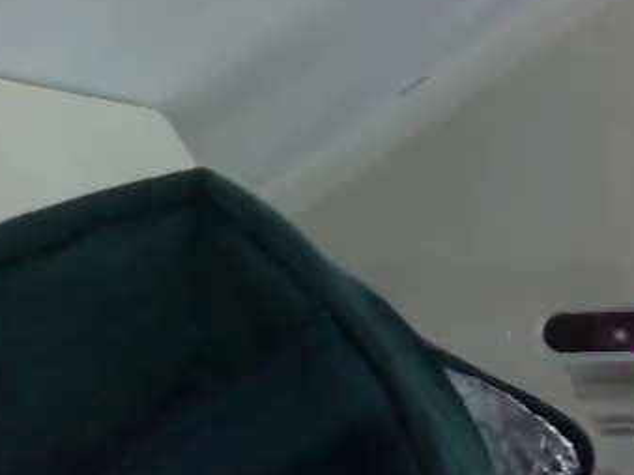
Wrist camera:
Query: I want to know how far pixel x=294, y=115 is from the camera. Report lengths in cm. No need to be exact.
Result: That's 110 cm.
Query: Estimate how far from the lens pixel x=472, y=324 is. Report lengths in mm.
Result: 1436 mm.
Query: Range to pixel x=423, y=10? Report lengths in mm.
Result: Roughly 1016 mm from the viewpoint.
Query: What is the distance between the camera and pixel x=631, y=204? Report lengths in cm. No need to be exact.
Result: Roughly 142 cm from the viewpoint.
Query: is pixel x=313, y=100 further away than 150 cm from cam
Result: Nope.
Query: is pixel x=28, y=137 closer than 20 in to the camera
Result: Nope.
